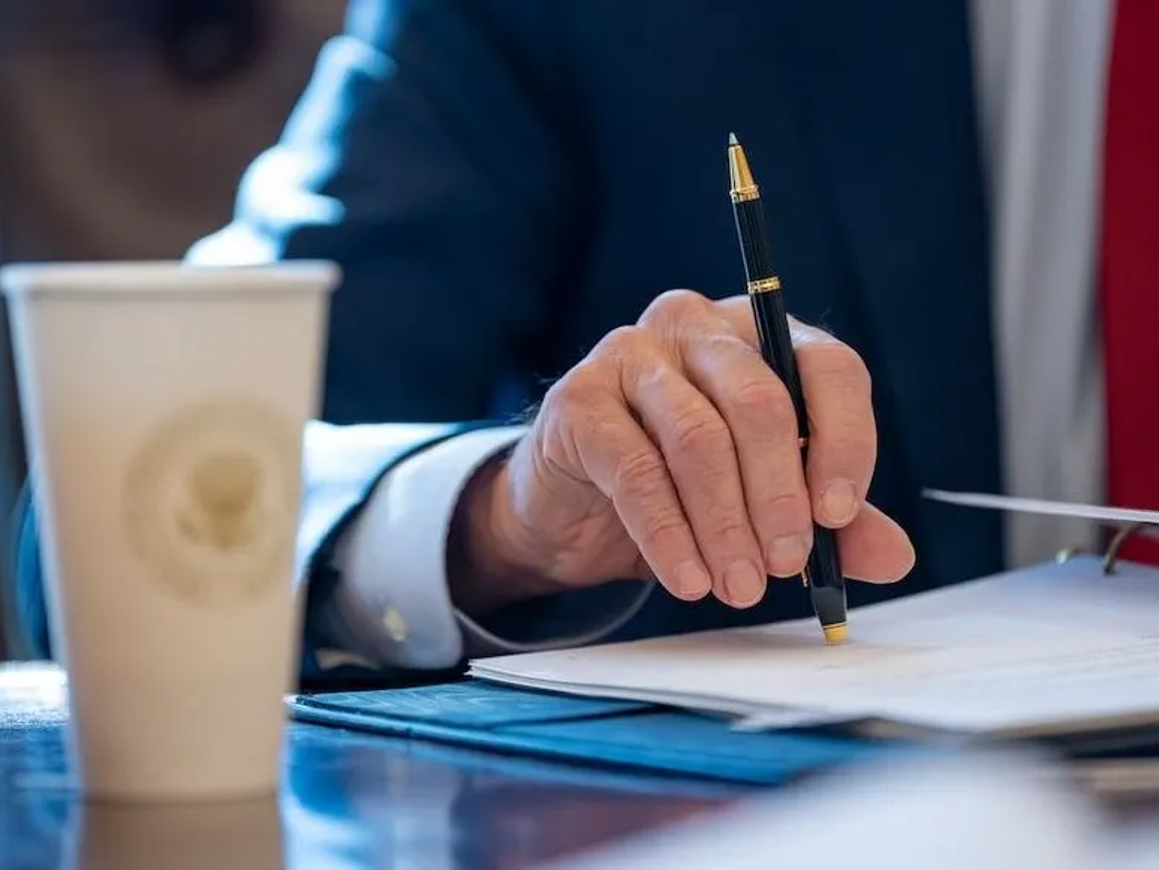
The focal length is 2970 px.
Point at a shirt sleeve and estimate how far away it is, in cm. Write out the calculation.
Position in the image: (417, 571)
Endpoints: (342, 535), (602, 637)
Size in pixels = √((602 - 342)² + (637 - 535)²) = 279 px
True size ≈ 8.8 cm
Distance from the camera = focal length · true size / size in pixels = 2970 · 8.8 / 279 = 93.7 cm
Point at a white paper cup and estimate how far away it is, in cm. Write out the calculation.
Position in the image: (172, 509)
Endpoints: (163, 267), (177, 797)
Size in pixels = √((177 - 163)² + (797 - 267)²) = 530 px
True size ≈ 11.4 cm
Distance from the camera = focal length · true size / size in pixels = 2970 · 11.4 / 530 = 63.9 cm
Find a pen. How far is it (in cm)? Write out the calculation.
Position in the image: (783, 367)
Endpoints: (729, 134), (842, 641)
Size in pixels = √((842 - 729)² + (641 - 134)²) = 519 px
True size ≈ 14.4 cm
Distance from the camera = focal length · true size / size in pixels = 2970 · 14.4 / 519 = 82.4 cm
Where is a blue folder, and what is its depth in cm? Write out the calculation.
Position in the image: (587, 729)
Endpoints: (291, 703), (915, 747)
Size in pixels = √((915 - 291)² + (747 - 703)²) = 626 px
True size ≈ 15.1 cm
Distance from the camera = focal length · true size / size in pixels = 2970 · 15.1 / 626 = 71.6 cm
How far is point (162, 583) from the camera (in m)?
0.639
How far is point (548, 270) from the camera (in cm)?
122.9
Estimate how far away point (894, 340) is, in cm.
113.3
